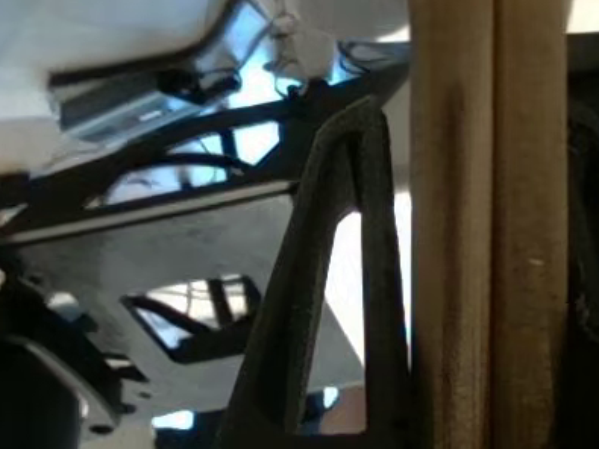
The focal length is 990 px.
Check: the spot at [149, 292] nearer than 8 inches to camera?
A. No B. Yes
A. No

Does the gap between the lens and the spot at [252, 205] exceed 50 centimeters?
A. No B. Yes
A. No

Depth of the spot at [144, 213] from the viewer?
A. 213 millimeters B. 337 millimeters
B. 337 millimeters

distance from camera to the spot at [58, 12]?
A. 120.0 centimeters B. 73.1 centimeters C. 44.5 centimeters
A. 120.0 centimeters

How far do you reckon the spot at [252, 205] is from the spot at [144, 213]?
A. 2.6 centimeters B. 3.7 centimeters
B. 3.7 centimeters

